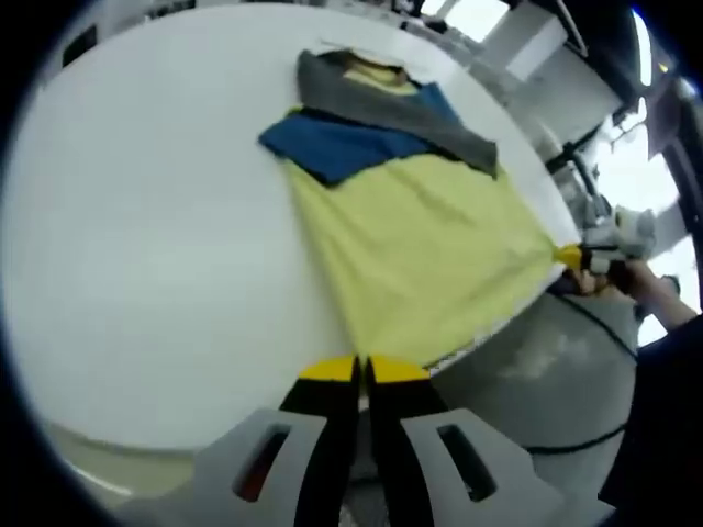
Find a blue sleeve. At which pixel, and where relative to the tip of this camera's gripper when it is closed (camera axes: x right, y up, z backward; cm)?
[330,143], offset (-2.5, 15.4, -7.1)

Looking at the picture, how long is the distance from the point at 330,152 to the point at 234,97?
0.146 m

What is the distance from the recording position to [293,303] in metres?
0.145

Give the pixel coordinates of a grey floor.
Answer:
[538,351]

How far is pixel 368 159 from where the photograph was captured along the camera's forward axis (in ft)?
0.699

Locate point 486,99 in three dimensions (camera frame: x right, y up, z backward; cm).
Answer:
(44.3, 55.6, -59.7)

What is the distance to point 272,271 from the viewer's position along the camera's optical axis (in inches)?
5.80

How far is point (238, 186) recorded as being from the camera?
159 millimetres

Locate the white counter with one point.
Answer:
(154, 220)

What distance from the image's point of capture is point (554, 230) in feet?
1.274

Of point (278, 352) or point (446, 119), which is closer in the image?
point (278, 352)

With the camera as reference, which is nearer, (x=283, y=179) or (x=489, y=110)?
(x=283, y=179)

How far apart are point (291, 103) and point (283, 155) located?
9.2cm

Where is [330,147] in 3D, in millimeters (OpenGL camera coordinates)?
(-27, 98, -193)

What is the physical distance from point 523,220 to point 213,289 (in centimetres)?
39.6

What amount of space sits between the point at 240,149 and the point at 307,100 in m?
0.093

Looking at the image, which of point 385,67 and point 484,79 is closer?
point 385,67

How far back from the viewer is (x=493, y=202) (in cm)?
28.4

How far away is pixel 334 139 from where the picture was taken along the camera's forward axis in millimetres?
199

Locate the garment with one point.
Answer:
(411,247)

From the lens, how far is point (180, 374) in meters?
0.098
